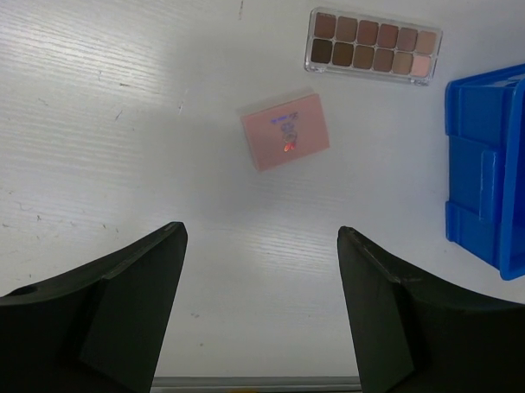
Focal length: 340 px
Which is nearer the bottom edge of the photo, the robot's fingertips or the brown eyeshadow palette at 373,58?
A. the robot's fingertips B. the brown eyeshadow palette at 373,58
A.
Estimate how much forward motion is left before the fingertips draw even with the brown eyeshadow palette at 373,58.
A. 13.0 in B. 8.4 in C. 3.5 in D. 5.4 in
B.
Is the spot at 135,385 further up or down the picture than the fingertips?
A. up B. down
B.
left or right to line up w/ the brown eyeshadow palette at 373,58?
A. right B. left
A.
